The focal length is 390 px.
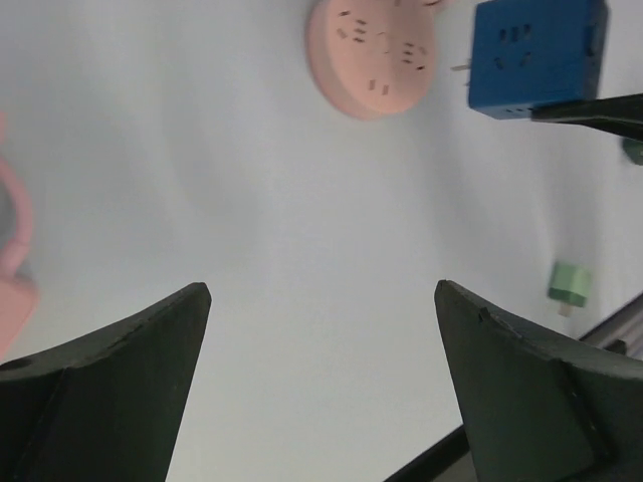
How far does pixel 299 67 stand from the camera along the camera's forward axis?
0.282 metres

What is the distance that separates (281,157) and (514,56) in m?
0.158

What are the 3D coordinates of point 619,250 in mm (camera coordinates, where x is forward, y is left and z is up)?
(557, -422, -9)

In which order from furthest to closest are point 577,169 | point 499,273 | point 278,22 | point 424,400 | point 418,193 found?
point 577,169 > point 499,273 > point 424,400 > point 418,193 > point 278,22

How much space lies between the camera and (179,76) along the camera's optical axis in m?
0.242

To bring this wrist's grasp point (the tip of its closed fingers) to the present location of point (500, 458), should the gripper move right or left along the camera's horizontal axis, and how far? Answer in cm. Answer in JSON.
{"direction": "right", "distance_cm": 4.5}

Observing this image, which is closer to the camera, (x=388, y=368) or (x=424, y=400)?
(x=388, y=368)

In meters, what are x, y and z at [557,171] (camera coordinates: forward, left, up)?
(0.456, -0.272, 0.085)

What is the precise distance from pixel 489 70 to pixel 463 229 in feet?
0.591

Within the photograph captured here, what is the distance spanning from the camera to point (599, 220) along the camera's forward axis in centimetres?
51.8

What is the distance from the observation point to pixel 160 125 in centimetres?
23.9

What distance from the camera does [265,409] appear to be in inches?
11.68

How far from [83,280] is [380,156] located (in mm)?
231

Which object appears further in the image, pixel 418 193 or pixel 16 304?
pixel 418 193

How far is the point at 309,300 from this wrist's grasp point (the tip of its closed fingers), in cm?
15.9

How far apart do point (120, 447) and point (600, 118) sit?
26.4 cm

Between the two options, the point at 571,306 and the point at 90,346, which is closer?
the point at 90,346

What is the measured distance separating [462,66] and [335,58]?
15.8 cm

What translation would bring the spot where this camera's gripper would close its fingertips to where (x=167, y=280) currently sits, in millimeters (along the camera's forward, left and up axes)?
(101, 99, -6)

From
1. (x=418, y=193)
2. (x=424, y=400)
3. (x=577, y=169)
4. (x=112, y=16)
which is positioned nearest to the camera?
(x=112, y=16)

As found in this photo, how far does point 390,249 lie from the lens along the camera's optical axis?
0.341 metres

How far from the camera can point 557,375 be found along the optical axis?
71 millimetres

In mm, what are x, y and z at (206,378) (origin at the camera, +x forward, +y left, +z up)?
(271, 82, -93)

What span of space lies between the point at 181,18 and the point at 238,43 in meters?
0.037

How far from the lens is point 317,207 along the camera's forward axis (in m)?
0.301

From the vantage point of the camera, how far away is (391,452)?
370 millimetres

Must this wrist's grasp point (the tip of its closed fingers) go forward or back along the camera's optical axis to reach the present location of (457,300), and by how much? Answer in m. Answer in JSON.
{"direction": "back", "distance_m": 0.025}
